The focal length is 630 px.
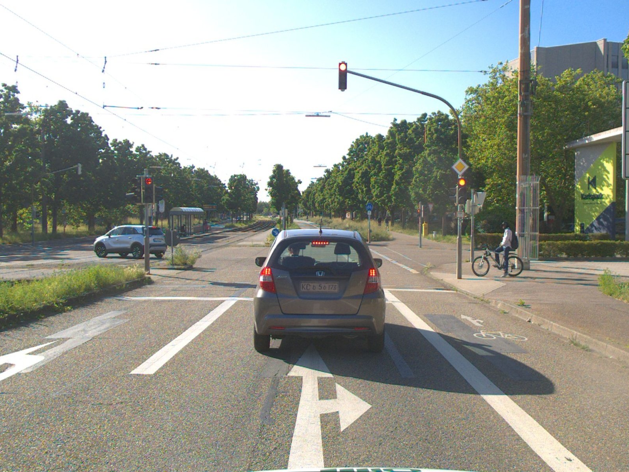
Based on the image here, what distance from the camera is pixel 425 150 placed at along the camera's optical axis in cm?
6665

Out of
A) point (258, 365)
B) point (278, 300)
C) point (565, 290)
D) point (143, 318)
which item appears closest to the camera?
point (258, 365)

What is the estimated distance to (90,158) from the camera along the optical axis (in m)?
69.0

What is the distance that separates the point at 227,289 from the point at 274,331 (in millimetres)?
8584

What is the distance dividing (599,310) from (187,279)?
11.5 meters

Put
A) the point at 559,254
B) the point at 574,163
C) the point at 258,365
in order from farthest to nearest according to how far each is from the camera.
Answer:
the point at 574,163
the point at 559,254
the point at 258,365

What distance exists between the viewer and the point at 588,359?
25.5 feet

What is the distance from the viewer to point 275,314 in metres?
7.61

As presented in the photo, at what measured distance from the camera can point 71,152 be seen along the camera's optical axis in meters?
67.6

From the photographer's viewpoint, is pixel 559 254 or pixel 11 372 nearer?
pixel 11 372

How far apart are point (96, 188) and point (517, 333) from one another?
75555mm

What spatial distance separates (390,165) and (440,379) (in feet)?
238

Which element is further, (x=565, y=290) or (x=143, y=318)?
(x=565, y=290)

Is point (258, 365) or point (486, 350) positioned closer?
point (258, 365)

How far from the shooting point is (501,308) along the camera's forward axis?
13.0 meters

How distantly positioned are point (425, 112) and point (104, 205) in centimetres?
4132

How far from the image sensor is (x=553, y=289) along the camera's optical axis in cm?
1631

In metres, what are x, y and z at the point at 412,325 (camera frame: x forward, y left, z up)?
(10.50, -1.62, -1.41)

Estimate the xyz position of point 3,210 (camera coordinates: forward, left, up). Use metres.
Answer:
(58.68, 28.23, 2.20)

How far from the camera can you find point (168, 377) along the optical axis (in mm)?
6621

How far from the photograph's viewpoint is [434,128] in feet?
183

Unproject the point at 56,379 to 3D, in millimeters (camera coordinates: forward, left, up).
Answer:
(6465, 2579, -1374)

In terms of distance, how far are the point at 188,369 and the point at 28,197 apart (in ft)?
199
